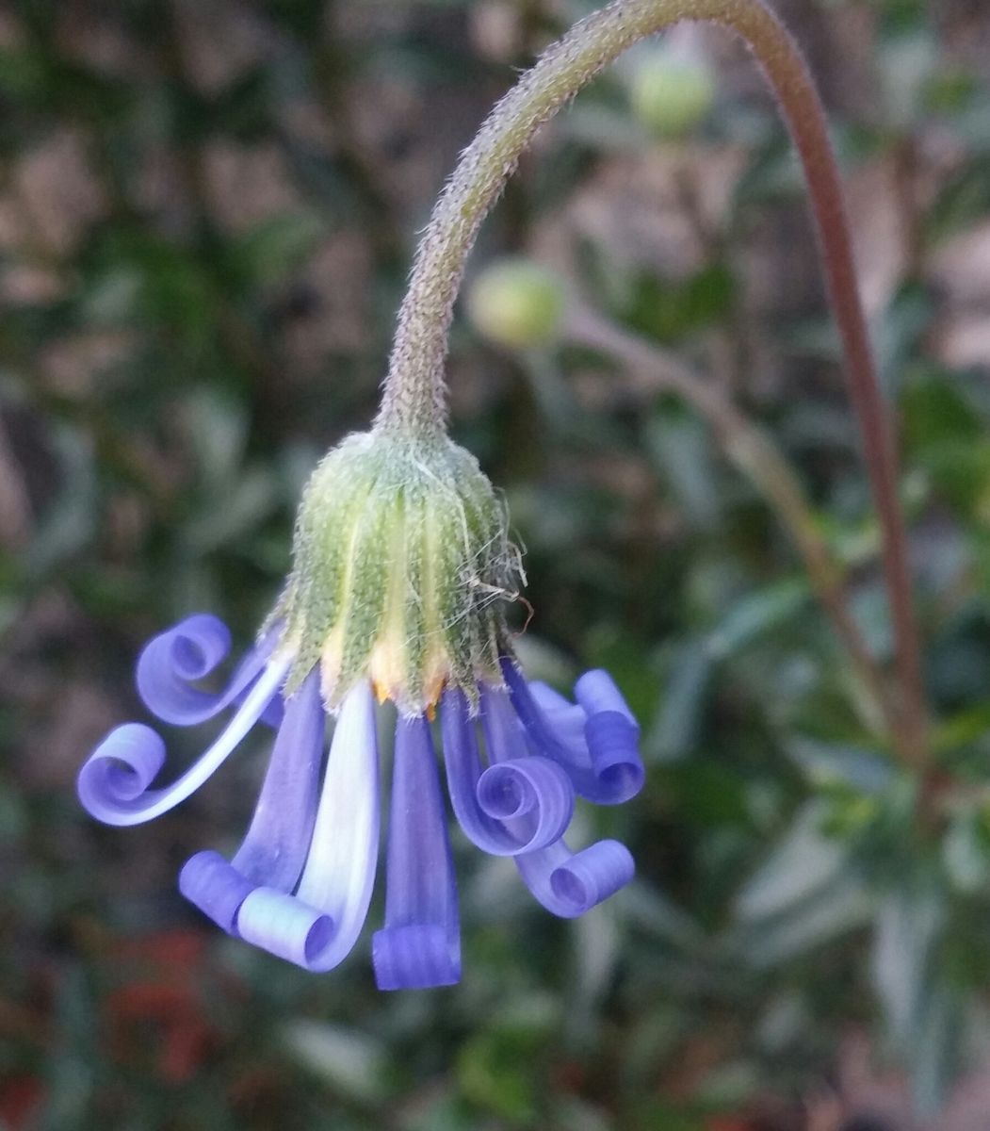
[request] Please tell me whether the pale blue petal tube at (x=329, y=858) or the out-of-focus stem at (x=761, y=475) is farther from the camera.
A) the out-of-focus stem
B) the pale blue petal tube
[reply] A
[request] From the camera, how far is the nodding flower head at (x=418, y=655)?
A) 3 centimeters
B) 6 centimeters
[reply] B
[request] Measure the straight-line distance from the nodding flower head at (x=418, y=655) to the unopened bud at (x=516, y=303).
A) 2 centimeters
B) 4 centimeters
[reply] A
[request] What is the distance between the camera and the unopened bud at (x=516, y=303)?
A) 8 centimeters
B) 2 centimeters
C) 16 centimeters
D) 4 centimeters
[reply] A
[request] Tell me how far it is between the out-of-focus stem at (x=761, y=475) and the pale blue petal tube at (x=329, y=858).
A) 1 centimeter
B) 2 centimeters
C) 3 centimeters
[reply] C
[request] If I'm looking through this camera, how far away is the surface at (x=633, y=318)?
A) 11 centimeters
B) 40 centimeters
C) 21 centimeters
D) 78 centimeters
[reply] A
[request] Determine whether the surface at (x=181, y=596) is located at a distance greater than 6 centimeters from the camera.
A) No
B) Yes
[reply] B
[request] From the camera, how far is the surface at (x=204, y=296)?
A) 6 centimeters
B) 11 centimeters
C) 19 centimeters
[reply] B
